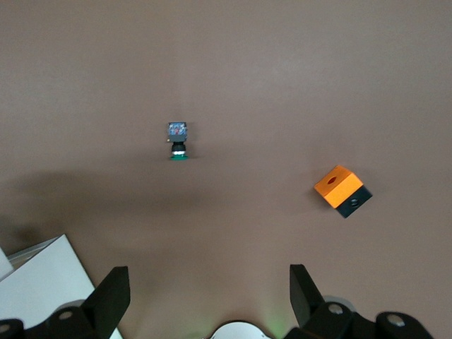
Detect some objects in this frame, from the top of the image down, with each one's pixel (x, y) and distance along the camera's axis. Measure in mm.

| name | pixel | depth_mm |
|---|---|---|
| orange and black block | [341, 188] | 525 |
| white box | [47, 276] | 547 |

